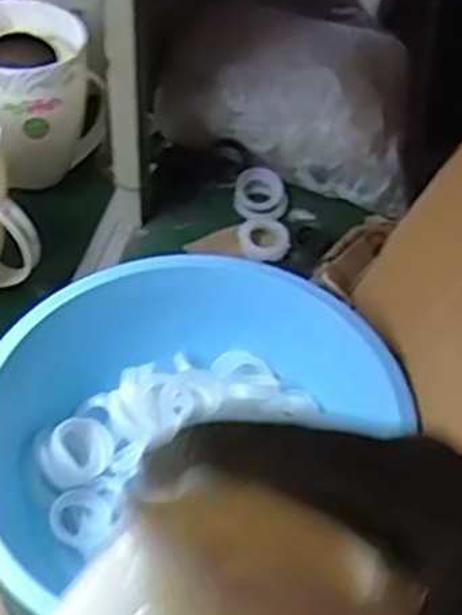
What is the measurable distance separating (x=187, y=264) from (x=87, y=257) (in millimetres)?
278

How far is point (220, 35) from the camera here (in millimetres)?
996

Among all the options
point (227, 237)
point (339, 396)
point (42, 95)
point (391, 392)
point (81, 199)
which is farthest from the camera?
point (81, 199)

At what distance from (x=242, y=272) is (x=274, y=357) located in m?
0.100

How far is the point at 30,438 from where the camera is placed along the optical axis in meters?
0.692

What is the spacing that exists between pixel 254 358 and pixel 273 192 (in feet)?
1.023

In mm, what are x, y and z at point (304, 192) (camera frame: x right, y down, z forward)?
(100, -155, 1055)

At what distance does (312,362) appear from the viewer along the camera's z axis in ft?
2.450

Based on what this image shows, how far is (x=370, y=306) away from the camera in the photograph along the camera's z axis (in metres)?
0.807

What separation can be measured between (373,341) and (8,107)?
498 mm

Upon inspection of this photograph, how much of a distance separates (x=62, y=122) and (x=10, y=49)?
10.5 cm

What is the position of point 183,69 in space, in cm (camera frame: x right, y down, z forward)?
(-6.2, -30.1, 99.9)

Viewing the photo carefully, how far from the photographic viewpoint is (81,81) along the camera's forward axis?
3.084 ft

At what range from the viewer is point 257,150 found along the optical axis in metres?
1.011

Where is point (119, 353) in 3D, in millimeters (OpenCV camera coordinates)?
(-114, 47, 771)

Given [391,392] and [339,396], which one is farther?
[339,396]

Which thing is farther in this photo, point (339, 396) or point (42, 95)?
point (42, 95)

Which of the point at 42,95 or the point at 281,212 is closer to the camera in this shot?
the point at 42,95

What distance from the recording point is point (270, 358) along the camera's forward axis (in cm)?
77.0

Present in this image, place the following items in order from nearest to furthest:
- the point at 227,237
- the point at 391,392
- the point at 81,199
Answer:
the point at 391,392
the point at 227,237
the point at 81,199

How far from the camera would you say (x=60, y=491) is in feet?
2.240

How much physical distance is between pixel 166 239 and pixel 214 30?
0.271 metres

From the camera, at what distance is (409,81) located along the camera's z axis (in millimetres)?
1108
